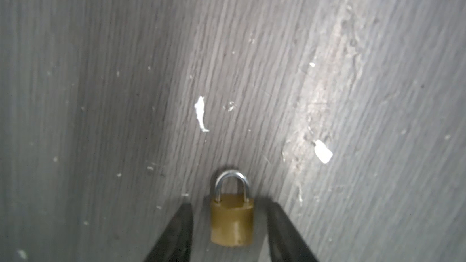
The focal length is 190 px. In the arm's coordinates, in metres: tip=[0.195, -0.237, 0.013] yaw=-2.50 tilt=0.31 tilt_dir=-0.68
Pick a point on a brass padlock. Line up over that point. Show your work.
Brass padlock: pixel (232, 208)
Going straight down, the gripper lands at: (227, 216)
Gap right in the picture ≈ 0.003 m
Gap up in the picture ≈ 0.008 m
Picture right, in the arm's axes = (cos(yaw), sin(yaw)) = (cos(-2.50), sin(-2.50)) = (-0.801, -0.598)
Picture up, in the arm's axes = (-sin(yaw), cos(yaw)) = (0.598, -0.801)
Move = gap right * picture right + gap up * picture up = 0.003 * (-0.801, -0.598) + 0.008 * (0.598, -0.801) = (0.002, -0.008) m
Goal = tip + move = (0.195, -0.237) + (0.002, -0.008) = (0.197, -0.245) m
Length of the move = sqrt(0.002^2 + (-0.008)^2) = 0.008 m
Lined up already (within 0.02 m)? 0.008 < 0.02, so yes
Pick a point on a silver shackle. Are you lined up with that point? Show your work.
Silver shackle: pixel (228, 173)
Going straight down, the gripper lands at: (227, 216)
Gap right in the picture ≈ 0.001 m
Gap up in the picture ≈ 0.019 m
Picture right, in the arm's axes = (cos(yaw), sin(yaw)) = (cos(-2.50), sin(-2.50)) = (-0.801, -0.598)
Picture up, in the arm's axes = (-sin(yaw), cos(yaw)) = (0.598, -0.801)
Move = gap right * picture right + gap up * picture up = 0.001 * (-0.801, -0.598) + 0.019 * (0.598, -0.801) = (0.011, -0.016) m
Goal = tip + move = (0.195, -0.237) + (0.011, -0.016) = (0.206, -0.253) m
Length of the move = sqrt(0.011^2 + (-0.016)^2) = 0.019 m
Lined up (within 0.02 m)? 0.019 < 0.02, so yes
